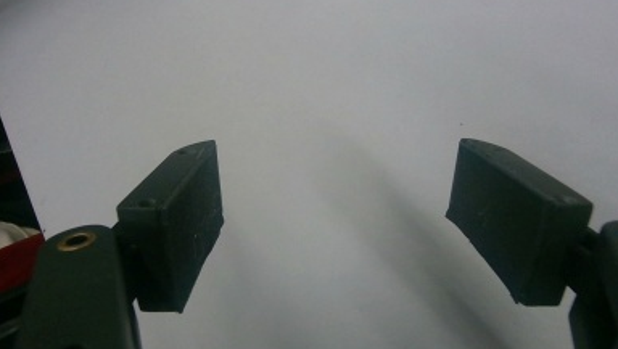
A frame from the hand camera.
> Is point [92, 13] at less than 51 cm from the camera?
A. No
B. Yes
B.
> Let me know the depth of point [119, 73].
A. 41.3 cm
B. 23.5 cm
B.
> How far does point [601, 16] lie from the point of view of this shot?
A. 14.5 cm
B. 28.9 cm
A.
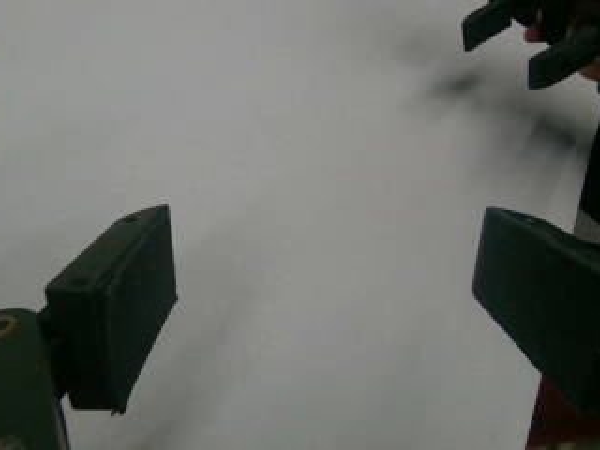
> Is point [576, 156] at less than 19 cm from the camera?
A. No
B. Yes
A.
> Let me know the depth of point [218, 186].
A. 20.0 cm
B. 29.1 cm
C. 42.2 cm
A.
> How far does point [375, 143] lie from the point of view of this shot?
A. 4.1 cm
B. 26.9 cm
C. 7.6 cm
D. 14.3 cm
B.
